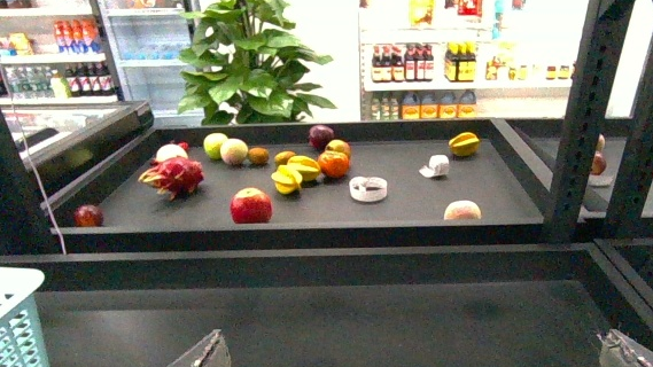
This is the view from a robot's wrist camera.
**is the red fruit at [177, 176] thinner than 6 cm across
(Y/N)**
N

